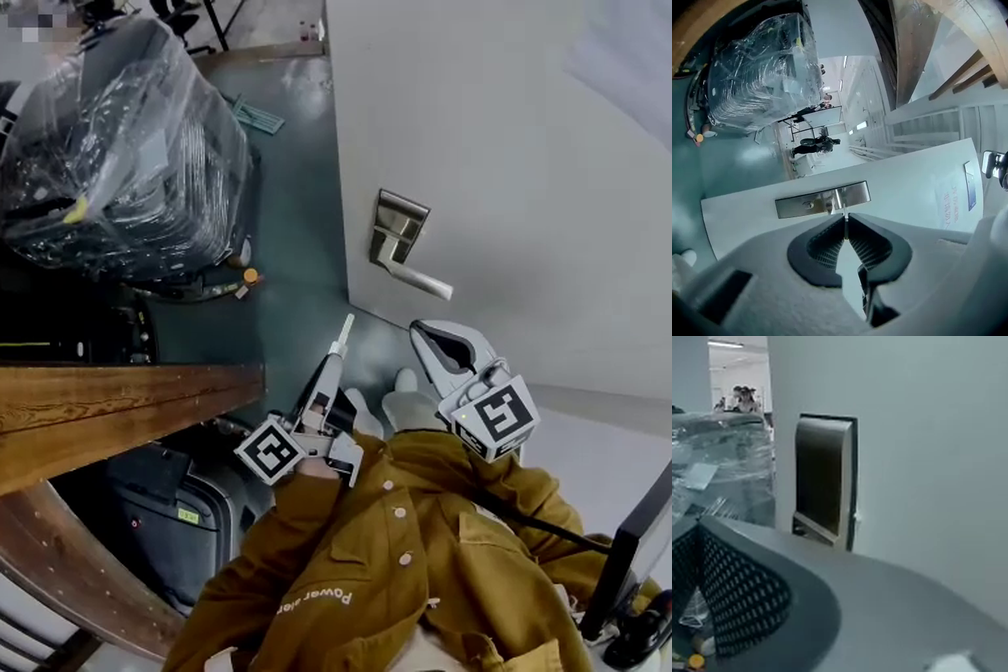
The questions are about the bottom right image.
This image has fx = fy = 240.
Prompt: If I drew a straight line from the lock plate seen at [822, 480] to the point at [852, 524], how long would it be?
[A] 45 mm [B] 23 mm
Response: A

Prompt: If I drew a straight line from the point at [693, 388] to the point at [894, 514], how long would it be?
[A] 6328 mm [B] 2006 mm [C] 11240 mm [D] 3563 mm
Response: B

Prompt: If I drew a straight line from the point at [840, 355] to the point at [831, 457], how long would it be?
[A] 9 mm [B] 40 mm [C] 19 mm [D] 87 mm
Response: D

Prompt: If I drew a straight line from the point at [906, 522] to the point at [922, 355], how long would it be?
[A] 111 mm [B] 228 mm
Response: A

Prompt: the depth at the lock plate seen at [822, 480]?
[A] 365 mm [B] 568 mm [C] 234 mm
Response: C

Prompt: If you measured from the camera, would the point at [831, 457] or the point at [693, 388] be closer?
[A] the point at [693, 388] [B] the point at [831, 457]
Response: B

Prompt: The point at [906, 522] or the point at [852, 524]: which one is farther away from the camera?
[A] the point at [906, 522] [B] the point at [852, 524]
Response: B

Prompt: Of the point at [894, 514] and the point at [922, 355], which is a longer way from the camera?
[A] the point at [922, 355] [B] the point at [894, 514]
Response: B

